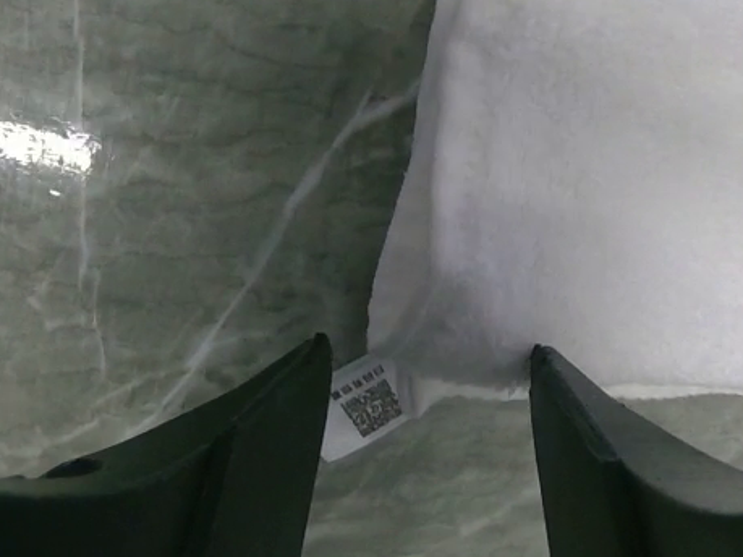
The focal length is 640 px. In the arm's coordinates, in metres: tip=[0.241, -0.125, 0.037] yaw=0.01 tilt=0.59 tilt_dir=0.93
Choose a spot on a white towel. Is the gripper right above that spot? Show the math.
White towel: pixel (692, 175)
Where the gripper would land: (418, 340)
Error right in the image ≈ 0.078 m
Error up in the image ≈ 0.034 m
Image right, in the arm's axes = (cos(yaw), sin(yaw)) = (cos(0.01), sin(0.01)) = (1.000, 0.010)
Image up, in the arm's axes = (-sin(yaw), cos(yaw)) = (-0.010, 1.000)
Move = error right · image right + error up · image up = 0.078 · (1.000, 0.010) + 0.034 · (-0.010, 1.000) = (0.078, 0.035) m
Target = tip + move = (0.241, -0.125) + (0.078, 0.035) = (0.319, -0.090) m
Length of the move = √(0.078² + 0.035²) = 0.085 m
Lined up (within 0.02 m)? 0.085 ≥ 0.02, so no
